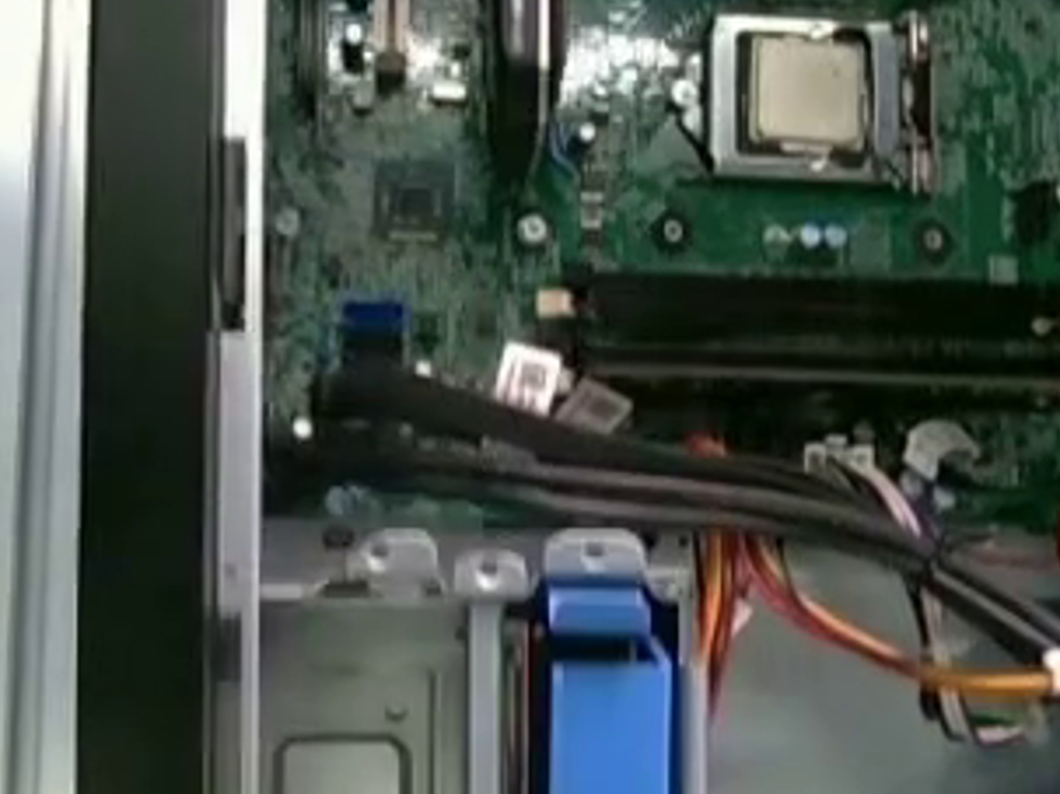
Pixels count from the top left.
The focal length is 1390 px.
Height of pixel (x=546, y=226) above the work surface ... 0.016 metres
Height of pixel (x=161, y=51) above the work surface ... 0.174 metres
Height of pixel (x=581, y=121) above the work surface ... 0.017 metres
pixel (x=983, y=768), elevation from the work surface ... 0.000 metres
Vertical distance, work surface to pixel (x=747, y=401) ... 0.033 metres
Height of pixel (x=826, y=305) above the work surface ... 0.022 metres
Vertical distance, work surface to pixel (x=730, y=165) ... 0.019 metres
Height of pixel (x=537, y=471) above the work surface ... 0.087 metres
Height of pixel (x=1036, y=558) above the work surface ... 0.016 metres
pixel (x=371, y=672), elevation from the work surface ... 0.000 metres
